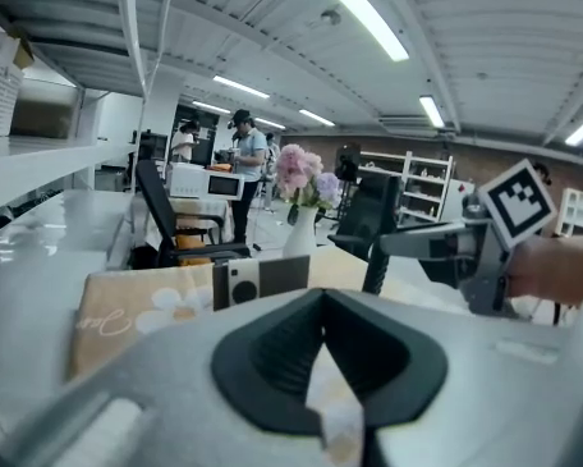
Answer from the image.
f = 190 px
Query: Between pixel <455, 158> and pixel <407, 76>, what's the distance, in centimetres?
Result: 240.0 cm
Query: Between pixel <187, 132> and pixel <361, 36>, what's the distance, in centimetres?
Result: 293.8 cm
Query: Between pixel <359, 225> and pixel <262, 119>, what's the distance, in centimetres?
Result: 448.7 cm
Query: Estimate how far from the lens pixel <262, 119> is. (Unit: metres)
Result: 4.534 m
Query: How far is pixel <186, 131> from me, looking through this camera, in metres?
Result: 2.668 m
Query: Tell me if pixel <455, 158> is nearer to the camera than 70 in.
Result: no
